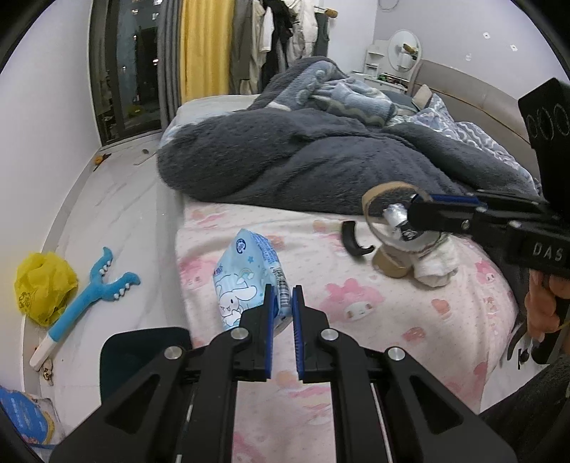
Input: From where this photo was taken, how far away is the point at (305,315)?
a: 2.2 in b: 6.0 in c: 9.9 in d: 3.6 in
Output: d: 3.6 in
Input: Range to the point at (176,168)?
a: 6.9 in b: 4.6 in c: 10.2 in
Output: c: 10.2 in
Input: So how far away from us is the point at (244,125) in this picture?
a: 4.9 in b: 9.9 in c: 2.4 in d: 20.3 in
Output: b: 9.9 in
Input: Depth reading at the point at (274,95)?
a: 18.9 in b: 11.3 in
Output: a: 18.9 in
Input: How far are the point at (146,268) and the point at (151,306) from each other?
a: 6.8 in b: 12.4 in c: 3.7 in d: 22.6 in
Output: a: 6.8 in
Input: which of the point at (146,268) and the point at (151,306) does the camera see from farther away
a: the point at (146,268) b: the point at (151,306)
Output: a: the point at (146,268)
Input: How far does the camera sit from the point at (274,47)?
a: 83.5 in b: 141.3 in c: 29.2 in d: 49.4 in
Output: d: 49.4 in
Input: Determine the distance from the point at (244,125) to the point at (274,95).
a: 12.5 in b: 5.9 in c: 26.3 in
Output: a: 12.5 in
